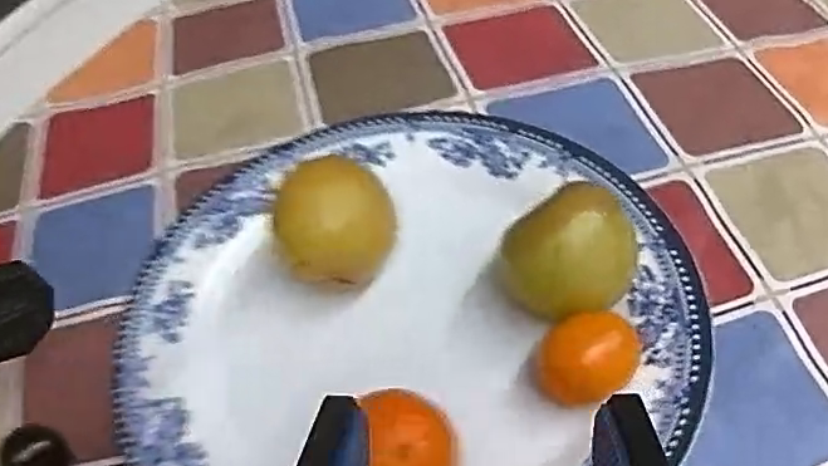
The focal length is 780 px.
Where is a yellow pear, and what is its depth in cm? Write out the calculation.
Location: (332, 220)
Edges: (332, 285), (338, 156)
Apparent size = √((338 - 332)² + (285 - 156)²) = 129 px
Physical size ≈ 4.7 cm
Depth = focal length × physical size / apparent size = 780 × 4.7 / 129 = 28.4 cm
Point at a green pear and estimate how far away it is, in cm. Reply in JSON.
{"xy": [571, 250], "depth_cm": 25.6}
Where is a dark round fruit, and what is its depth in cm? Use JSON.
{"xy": [37, 461], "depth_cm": 22.5}
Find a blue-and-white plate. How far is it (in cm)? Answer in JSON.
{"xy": [142, 349], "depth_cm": 26.7}
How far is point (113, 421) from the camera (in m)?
0.259
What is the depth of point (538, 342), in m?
0.276
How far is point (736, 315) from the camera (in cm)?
28.4
